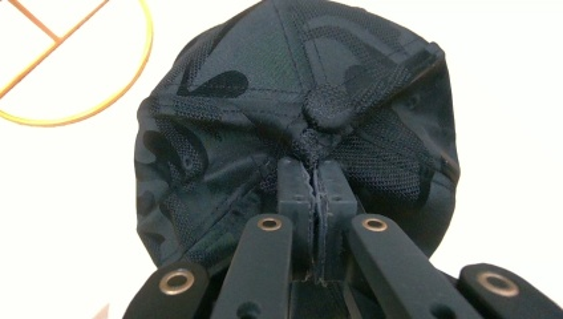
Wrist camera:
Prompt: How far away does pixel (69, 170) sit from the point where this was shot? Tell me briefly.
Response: Around 0.225 m.

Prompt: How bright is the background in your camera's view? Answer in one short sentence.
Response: The background is very bright and looks washed out to nearly white.

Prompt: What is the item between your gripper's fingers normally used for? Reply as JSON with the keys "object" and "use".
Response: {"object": "cap", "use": "worn on the head, often for shade from the sun"}

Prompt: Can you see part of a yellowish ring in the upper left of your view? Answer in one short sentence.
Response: Yes, part of a yellowish ring is visible in the upper left.

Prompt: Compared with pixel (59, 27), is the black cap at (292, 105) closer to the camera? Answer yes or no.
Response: Yes.

